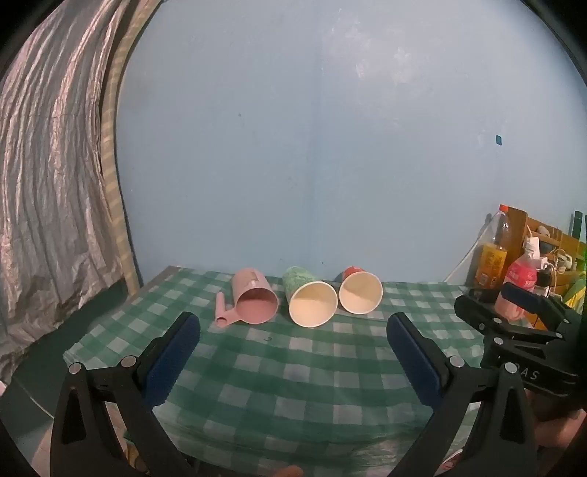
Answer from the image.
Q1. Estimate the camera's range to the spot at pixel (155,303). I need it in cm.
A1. 37.9 cm

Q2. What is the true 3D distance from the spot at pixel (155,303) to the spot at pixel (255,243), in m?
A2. 0.268 m

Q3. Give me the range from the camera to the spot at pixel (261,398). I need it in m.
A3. 0.225 m

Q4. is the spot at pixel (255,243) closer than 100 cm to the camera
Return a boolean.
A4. true

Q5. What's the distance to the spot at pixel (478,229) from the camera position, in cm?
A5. 48.7 cm

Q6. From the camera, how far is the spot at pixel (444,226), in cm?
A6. 49.4 cm

